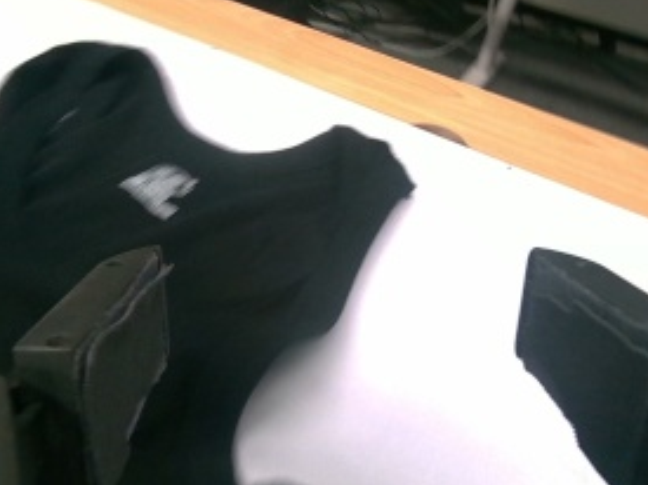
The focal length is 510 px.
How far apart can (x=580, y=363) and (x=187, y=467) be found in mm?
126

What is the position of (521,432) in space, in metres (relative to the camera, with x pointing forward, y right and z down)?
(0.189, 0.072, 0.069)

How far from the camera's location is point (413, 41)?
1.706 meters

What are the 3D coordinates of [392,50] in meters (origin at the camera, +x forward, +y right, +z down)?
(1.657, 0.217, -0.616)

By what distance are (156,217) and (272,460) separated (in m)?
0.115

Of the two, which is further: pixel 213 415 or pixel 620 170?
pixel 620 170

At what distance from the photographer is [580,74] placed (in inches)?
65.96

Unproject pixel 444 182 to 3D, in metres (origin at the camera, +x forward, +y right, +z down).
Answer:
(0.272, 0.062, -0.031)

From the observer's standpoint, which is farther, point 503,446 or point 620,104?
point 620,104

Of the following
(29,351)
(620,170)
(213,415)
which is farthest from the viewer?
(620,170)

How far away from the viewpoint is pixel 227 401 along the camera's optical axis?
17.5 centimetres

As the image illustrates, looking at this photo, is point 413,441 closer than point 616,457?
No

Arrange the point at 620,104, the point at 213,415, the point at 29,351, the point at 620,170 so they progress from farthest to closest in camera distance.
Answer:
the point at 620,104
the point at 620,170
the point at 213,415
the point at 29,351

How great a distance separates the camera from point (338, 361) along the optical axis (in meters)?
0.198

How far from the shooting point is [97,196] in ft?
0.744

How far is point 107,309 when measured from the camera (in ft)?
0.240

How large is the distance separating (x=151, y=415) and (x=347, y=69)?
283 millimetres

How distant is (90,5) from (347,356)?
1.033ft

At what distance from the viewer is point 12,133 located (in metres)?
0.241

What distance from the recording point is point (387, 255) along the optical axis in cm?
23.6

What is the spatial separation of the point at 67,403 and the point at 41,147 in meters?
0.217

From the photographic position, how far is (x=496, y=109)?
35.7cm

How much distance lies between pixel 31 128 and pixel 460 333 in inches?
8.90
